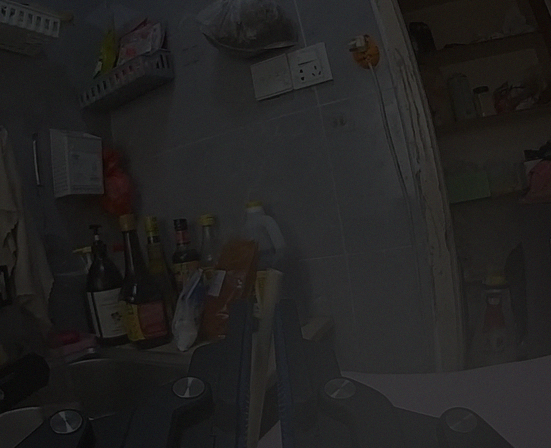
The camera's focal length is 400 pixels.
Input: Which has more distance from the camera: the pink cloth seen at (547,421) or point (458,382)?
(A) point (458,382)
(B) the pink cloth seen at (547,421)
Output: A
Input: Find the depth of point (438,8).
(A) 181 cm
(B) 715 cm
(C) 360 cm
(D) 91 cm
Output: A
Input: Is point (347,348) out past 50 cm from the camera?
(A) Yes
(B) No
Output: A
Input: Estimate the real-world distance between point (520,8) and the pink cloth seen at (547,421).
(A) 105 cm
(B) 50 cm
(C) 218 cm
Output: C
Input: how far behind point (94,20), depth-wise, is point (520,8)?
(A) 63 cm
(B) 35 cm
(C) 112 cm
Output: A
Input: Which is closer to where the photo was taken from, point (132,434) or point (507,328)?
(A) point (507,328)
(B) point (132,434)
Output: B
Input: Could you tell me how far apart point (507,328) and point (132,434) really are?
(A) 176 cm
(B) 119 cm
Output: A
